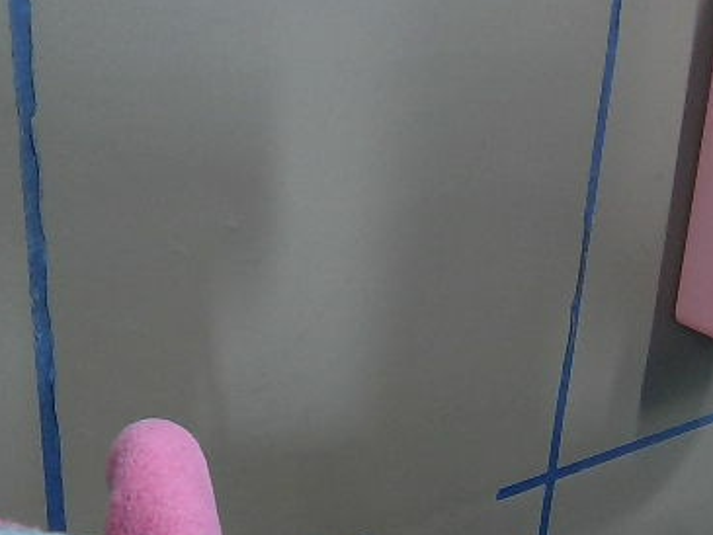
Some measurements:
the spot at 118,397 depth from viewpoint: 46.4 cm
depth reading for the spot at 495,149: 58.6 cm
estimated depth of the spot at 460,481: 64.9 cm
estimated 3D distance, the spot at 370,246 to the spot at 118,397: 17.4 cm
